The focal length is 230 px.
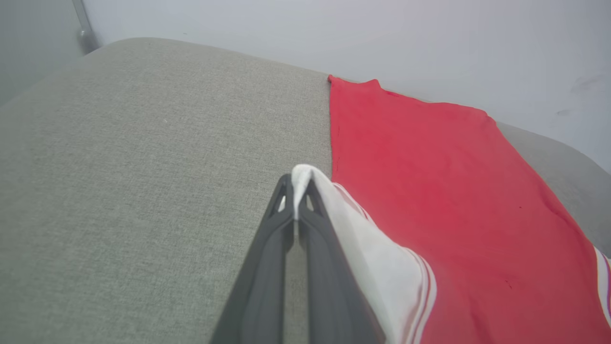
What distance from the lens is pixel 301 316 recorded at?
16.8 centimetres

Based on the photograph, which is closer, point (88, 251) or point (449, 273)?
point (88, 251)

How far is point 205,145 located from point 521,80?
0.823 m

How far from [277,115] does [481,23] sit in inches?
22.83

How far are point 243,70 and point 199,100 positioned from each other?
117 mm

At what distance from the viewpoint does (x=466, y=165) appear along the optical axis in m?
0.323

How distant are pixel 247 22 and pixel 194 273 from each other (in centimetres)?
60.4

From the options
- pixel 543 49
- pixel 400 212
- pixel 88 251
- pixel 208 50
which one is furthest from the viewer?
pixel 543 49

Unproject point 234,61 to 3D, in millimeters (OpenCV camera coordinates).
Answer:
(-118, -180, 405)

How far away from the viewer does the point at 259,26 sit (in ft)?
1.919

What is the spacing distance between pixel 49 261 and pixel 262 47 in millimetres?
608

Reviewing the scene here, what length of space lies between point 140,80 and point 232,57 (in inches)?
6.61

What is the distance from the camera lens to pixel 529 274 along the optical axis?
0.706ft

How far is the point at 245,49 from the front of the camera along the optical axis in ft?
2.051

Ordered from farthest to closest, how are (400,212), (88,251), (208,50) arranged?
(208,50) > (400,212) > (88,251)

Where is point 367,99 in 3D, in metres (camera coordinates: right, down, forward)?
(0.112, -0.113, 0.400)

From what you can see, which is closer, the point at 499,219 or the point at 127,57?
the point at 499,219

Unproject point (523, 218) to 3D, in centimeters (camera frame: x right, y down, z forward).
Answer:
(27.0, 6.6, 27.0)

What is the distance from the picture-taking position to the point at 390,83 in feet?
2.138

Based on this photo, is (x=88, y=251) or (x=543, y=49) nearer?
(x=88, y=251)

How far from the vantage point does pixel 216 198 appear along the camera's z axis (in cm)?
21.0

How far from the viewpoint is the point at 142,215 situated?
18.7 centimetres

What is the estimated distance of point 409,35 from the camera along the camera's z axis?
56.5 centimetres
